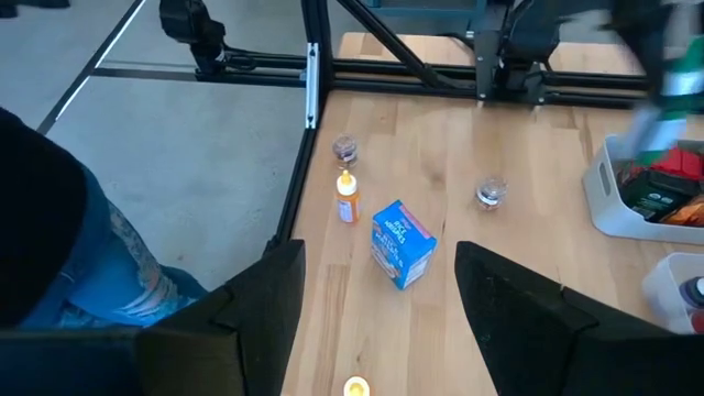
- How much more must the gripper move forward for its fingers to be level with the small orange bottle seen at (347, 198)? Answer in a sentence.
- Looking down the gripper's axis, the fingertips are behind the small orange bottle seen at (347, 198) by 38.3 cm.
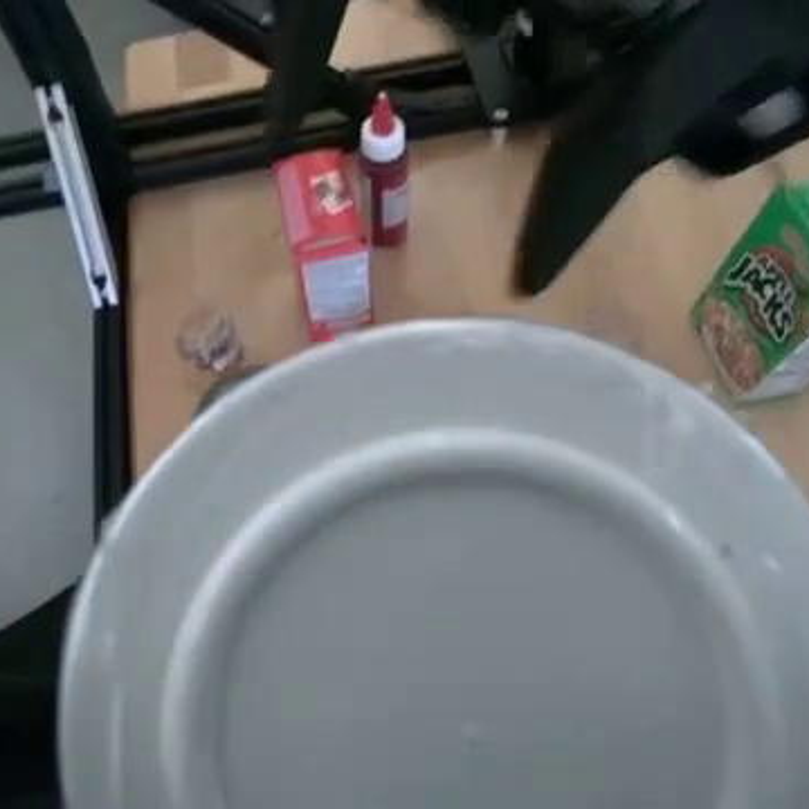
- How much more must the gripper move forward for its fingers to be level with the green box seen at (789, 279)? Answer in a sentence.
- Looking down the gripper's axis, the fingertips are behind the green box seen at (789, 279) by 28.4 cm.
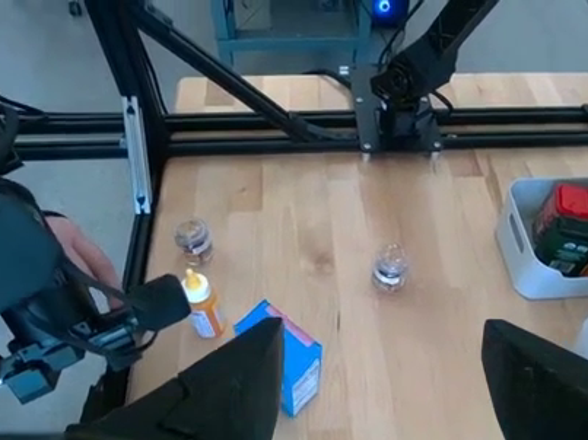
- How much more must the gripper move forward for its fingers to be level with the small yellow bottle seen at (202, 305)? Answer in a sentence.
- Looking down the gripper's axis, the fingertips are behind the small yellow bottle seen at (202, 305) by 34.4 cm.
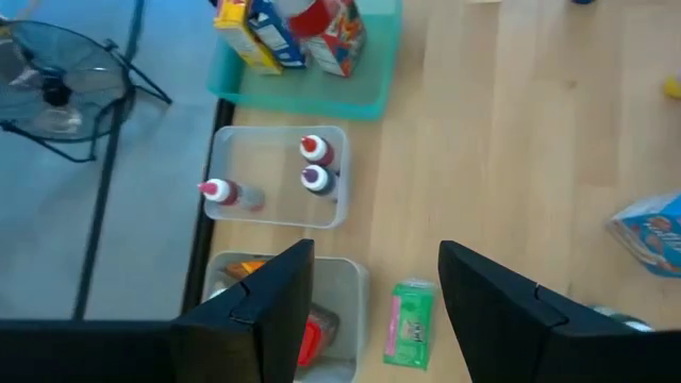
- How much more must the gripper move forward for its fingers to be level with the small green box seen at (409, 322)? Answer in a sentence.
- Looking down the gripper's axis, the fingertips are behind the small green box by 15.6 cm.
